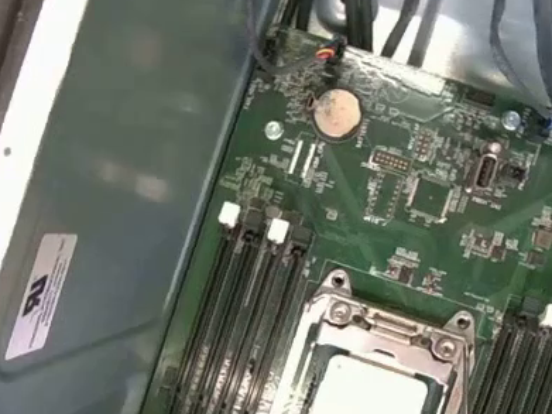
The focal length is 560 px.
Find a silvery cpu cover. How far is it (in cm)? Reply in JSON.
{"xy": [393, 324], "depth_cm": 23.3}
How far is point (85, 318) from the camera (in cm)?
15.9
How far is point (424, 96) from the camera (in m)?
0.24
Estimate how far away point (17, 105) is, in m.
0.09
